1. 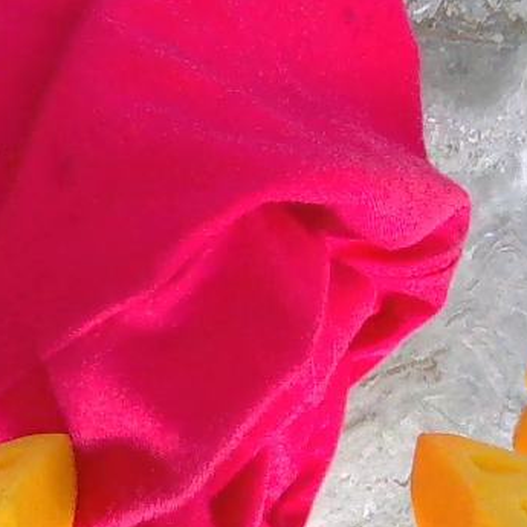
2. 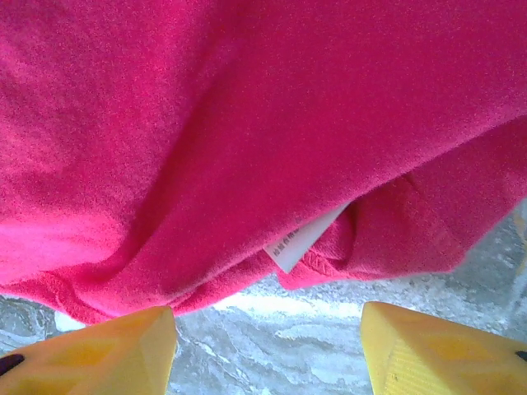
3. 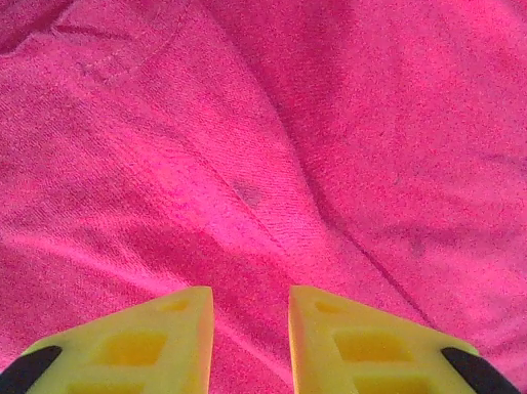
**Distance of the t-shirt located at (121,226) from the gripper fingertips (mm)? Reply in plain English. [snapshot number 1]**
The gap between the jaw tips and the t-shirt located at (121,226) is about 48 millimeters.

